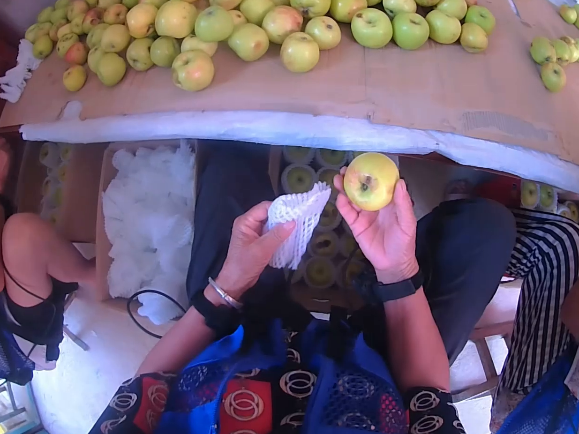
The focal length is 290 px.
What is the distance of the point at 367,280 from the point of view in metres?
0.372

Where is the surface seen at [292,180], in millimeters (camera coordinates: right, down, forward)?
(8, -88, 695)

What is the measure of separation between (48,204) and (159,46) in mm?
687

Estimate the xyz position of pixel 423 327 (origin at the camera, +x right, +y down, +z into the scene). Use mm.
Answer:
(169, 142, 318)

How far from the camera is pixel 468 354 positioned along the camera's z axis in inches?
28.40

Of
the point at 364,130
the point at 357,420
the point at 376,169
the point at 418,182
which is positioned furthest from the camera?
the point at 418,182

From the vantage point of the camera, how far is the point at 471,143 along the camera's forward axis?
37.2cm

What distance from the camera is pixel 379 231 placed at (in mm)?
342

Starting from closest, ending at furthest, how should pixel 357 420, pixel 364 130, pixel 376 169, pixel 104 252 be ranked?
pixel 357 420 → pixel 376 169 → pixel 364 130 → pixel 104 252

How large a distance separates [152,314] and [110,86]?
448 millimetres

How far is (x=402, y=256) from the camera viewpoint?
316 millimetres

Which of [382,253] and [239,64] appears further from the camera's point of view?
[239,64]

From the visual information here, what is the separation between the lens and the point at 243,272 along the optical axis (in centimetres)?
33.2

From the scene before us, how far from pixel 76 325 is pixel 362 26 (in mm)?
1231

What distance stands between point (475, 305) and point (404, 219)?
6.62 inches

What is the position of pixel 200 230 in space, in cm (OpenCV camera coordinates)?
(-15.0, 2.3, 46.8)

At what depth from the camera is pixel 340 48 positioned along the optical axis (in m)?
0.406

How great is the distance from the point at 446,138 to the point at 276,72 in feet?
0.922

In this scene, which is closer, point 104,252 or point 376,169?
point 376,169

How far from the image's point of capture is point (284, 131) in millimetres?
403

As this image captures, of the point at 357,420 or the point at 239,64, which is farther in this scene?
the point at 239,64

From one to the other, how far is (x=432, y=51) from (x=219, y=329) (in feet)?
1.796

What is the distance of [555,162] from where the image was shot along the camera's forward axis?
0.354 metres
